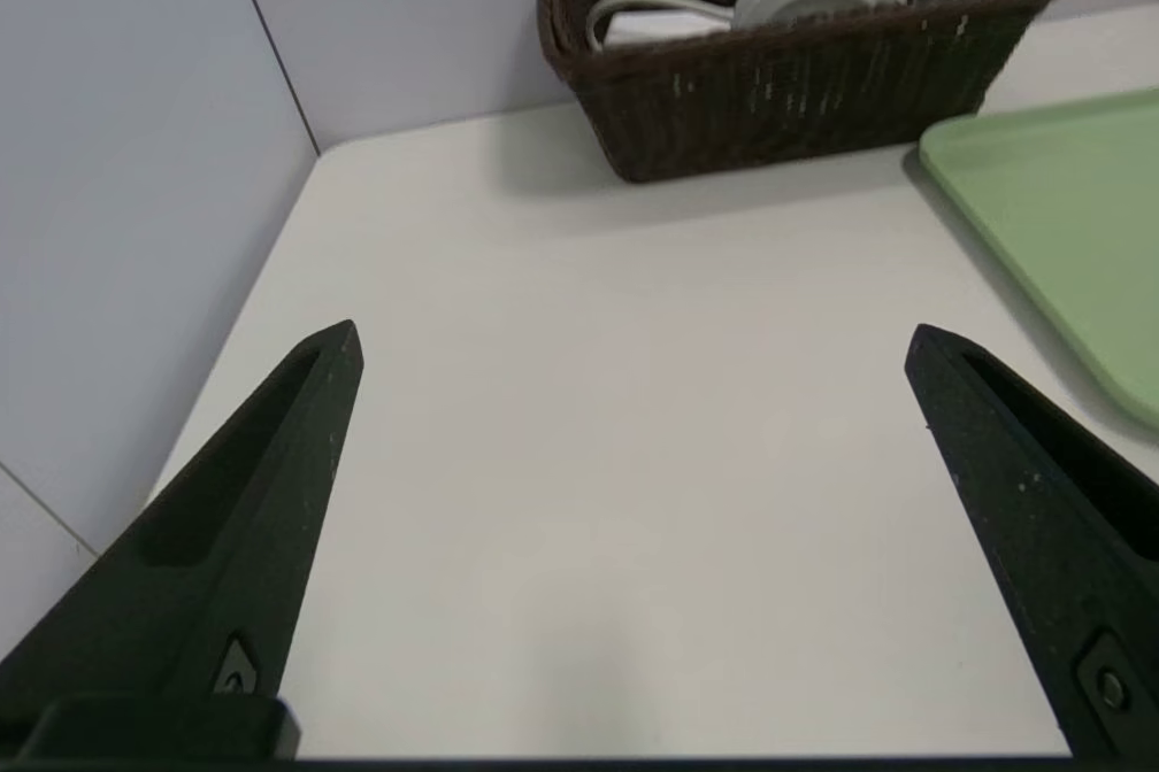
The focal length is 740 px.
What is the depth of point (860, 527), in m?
0.278
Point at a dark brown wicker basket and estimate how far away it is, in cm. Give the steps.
Pixel: (819, 86)
Edges: (549, 63), (1004, 63)
Size in the image = 1004 - 549 = 455 px
Real size ≈ 26.3 cm
Distance from the camera = focal length · real size / size in the image = 740 · 26.3 / 455 = 42.8 cm
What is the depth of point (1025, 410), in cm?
9.6
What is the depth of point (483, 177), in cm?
54.6
